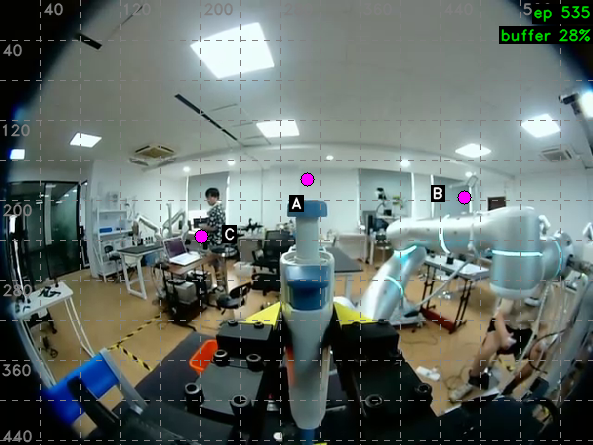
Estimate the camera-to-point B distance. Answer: Approximately 4.75 m.
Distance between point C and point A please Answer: It comes to 3.21 m.
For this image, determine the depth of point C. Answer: Point C sits about 4.71 m away.
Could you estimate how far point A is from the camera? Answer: That's 5.09 m.
